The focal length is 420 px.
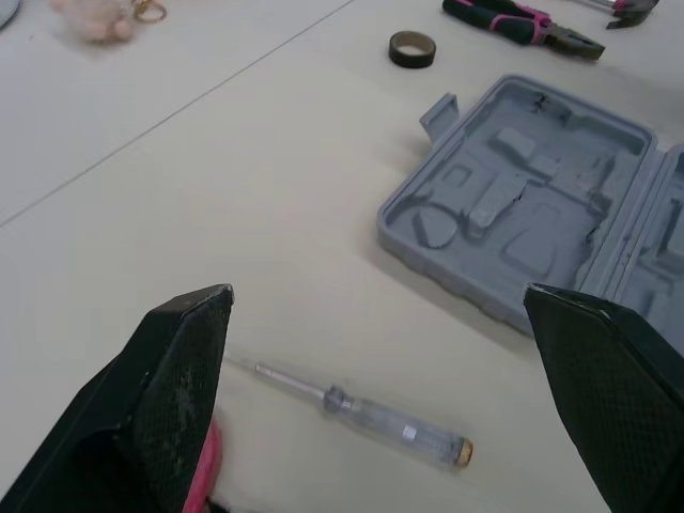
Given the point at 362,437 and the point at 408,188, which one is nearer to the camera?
the point at 362,437

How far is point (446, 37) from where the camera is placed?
40.5cm

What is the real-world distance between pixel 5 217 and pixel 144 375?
0.287 m

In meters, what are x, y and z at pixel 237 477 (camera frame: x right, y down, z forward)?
(-0.048, 0.098, 0.186)

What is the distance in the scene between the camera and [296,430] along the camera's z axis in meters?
0.197

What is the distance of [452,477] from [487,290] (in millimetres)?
93

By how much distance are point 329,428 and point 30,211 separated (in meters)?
0.241

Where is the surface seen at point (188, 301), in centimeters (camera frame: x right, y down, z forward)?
(-3.0, 0.8, 7.9)

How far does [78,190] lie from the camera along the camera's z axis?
0.284m

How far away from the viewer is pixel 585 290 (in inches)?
8.90

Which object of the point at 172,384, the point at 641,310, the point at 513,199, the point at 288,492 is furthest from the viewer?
the point at 513,199

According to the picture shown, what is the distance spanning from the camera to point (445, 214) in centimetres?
26.1

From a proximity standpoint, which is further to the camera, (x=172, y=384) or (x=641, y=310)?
(x=641, y=310)

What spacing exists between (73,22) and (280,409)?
407 mm

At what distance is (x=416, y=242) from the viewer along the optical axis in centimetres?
24.9

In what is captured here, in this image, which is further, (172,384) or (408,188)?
(408,188)

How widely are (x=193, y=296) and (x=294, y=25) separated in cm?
41.0

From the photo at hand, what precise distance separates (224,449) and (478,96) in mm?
322

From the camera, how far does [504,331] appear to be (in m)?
0.228

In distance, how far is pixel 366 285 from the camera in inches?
9.52

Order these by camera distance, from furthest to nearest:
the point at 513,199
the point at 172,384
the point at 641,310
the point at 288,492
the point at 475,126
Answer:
the point at 475,126
the point at 513,199
the point at 641,310
the point at 288,492
the point at 172,384

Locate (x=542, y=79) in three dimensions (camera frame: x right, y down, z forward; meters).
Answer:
(0.175, -0.157, 0.368)

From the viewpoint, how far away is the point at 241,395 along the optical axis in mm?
205
